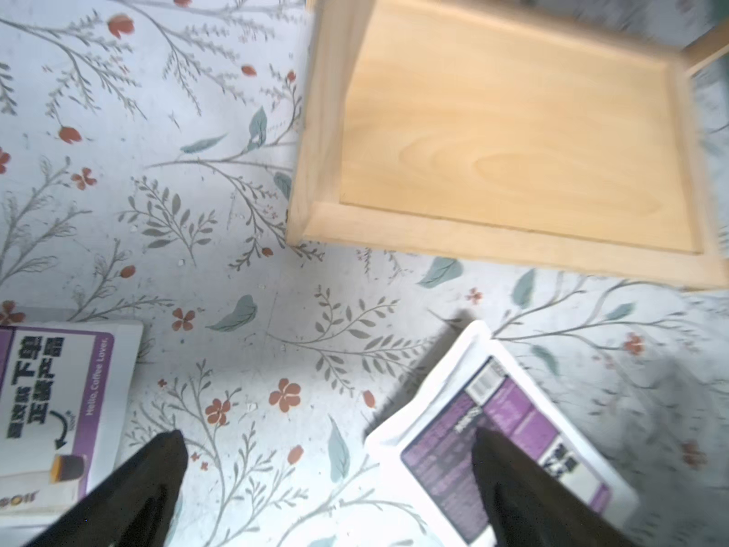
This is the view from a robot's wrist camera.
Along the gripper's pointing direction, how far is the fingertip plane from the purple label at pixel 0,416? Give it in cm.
Close to 3.1 centimetres.
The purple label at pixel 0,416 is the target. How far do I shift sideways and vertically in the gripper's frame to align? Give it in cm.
Move the gripper 14.1 centimetres left and 2.4 centimetres down.
